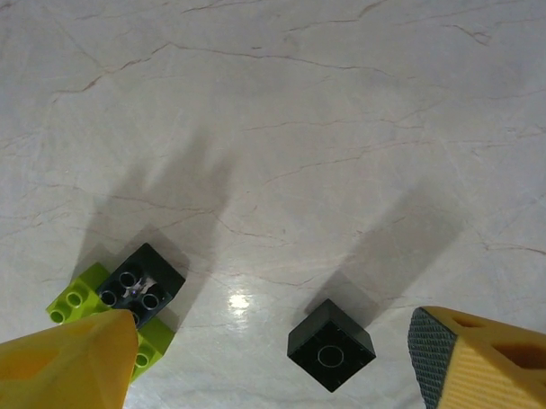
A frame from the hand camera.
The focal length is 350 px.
Which side is the black cube at pixel (332,344) on compared to the green brick at pixel (69,304) in the image, right or left?
(a) left
(b) right

b

If the gripper moves 3.5 centimeters straight forward, do its fingertips overshoot the position level with the green brick at pixel (69,304)?
(a) Yes
(b) No

b

